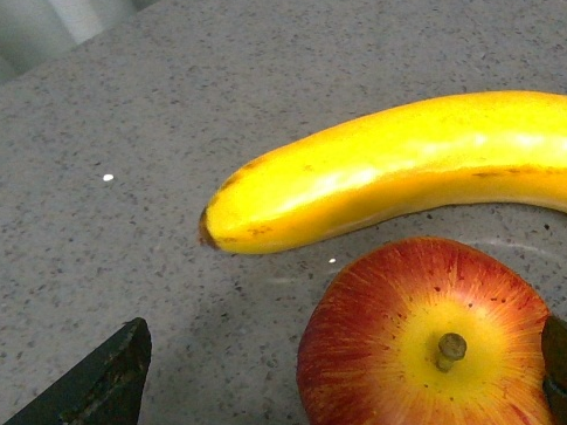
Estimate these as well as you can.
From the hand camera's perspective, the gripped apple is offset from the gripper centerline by 0.006 m down.
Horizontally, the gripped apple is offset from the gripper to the right.
